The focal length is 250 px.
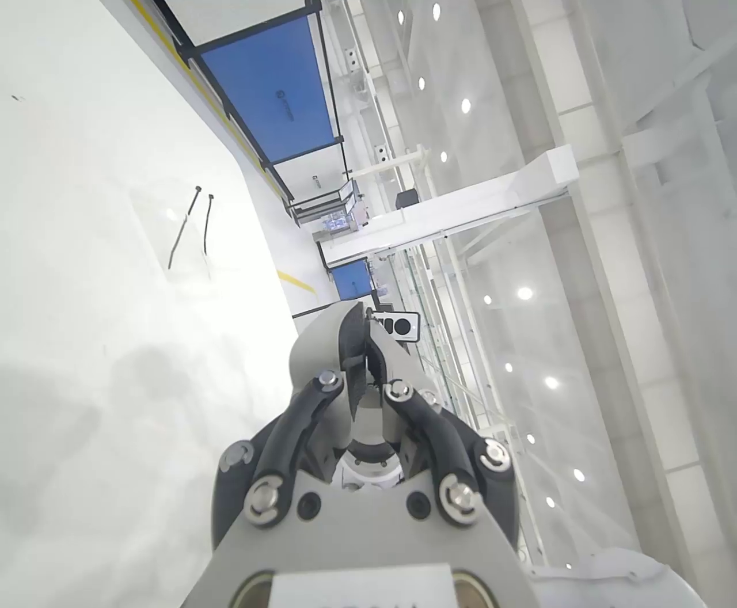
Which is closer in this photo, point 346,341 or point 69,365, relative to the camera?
point 346,341

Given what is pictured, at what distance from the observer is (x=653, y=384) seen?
2.79m

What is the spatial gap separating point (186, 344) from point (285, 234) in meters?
2.43

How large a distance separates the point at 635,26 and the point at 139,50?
446.4cm

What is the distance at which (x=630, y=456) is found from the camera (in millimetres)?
3172

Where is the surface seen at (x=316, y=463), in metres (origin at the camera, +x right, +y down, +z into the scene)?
(-0.014, 0.048, 0.080)

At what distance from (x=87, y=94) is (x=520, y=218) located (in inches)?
169.65

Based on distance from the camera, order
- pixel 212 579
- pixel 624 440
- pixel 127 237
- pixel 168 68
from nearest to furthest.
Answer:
pixel 212 579, pixel 127 237, pixel 168 68, pixel 624 440

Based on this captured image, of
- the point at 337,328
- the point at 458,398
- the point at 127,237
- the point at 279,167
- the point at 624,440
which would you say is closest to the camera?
the point at 337,328

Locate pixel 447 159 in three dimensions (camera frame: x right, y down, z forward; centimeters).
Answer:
(142.9, -251.4, 425.0)

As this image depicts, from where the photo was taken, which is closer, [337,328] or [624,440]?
[337,328]

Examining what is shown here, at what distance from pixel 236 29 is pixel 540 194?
322.2 centimetres

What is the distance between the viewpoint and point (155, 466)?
0.634 ft

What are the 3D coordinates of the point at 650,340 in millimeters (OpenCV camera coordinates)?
(3155, 320, 2794)

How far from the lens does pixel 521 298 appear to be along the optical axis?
12.634 feet

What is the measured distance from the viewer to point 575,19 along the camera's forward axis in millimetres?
2912

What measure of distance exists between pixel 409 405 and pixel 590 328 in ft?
14.05

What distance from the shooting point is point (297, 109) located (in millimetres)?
1958

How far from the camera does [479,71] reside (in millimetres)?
3418

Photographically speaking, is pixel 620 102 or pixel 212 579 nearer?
pixel 212 579

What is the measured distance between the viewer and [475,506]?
0.187ft

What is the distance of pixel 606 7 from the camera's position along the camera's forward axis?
2690mm

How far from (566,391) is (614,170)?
2.79 metres
